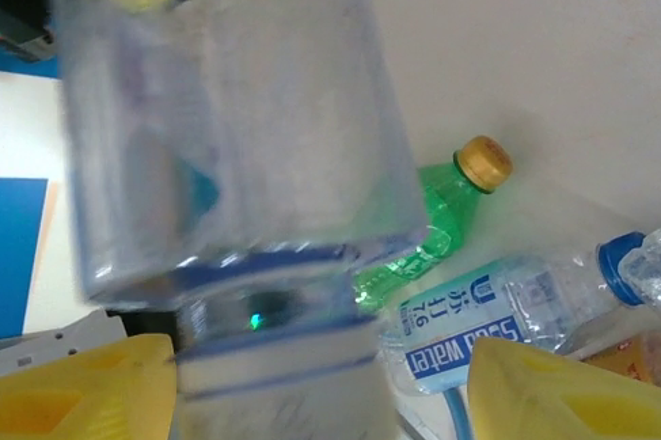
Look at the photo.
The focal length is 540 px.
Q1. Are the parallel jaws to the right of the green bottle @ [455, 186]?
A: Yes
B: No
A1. B

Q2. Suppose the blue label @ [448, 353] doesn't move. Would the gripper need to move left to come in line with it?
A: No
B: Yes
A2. A

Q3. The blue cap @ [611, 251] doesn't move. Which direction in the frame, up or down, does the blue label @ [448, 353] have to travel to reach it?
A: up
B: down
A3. A

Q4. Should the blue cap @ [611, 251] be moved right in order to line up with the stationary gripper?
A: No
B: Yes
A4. A

